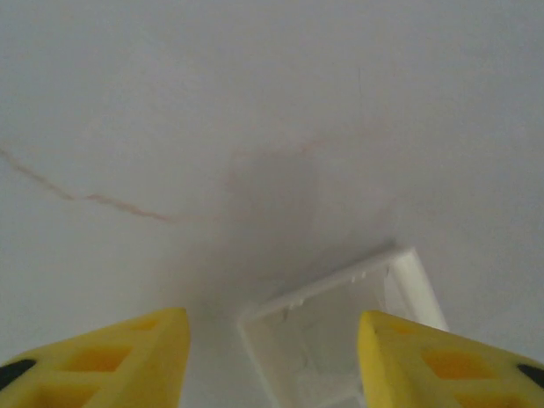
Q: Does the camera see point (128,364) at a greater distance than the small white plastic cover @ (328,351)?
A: nope
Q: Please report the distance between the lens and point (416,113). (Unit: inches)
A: roughly 4.1 inches
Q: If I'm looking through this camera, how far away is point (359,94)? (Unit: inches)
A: roughly 4.1 inches
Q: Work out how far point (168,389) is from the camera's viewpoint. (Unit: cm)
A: roughly 7.7 centimetres
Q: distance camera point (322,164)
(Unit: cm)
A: roughly 10.5 centimetres
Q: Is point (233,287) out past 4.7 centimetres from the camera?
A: yep
